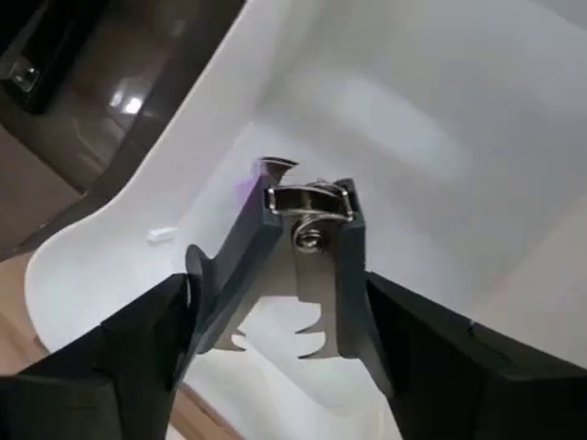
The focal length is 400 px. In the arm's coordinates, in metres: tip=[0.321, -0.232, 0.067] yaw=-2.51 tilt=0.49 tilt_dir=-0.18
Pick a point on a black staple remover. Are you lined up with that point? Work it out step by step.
Black staple remover: pixel (297, 238)
Spot straight below the gripper: (278, 287)
Offset right in the image ≈ 0.011 m
Offset up in the image ≈ 0.015 m
Image right, in the arm's axes = (cos(yaw), sin(yaw)) = (cos(-2.51), sin(-2.51)) = (-0.807, -0.590)
Image up, in the arm's axes = (-sin(yaw), cos(yaw)) = (0.590, -0.807)
Move = offset right · image right + offset up · image up = 0.011 · (-0.807, -0.590) + 0.015 · (0.590, -0.807) = (0.000, -0.019) m
Target = tip + move = (0.321, -0.232) + (0.000, -0.019) = (0.321, -0.251) m
Length of the move = √(0.000² + (-0.019)²) = 0.019 m
Lined up (within 0.02 m)? 0.019 < 0.02, so yes
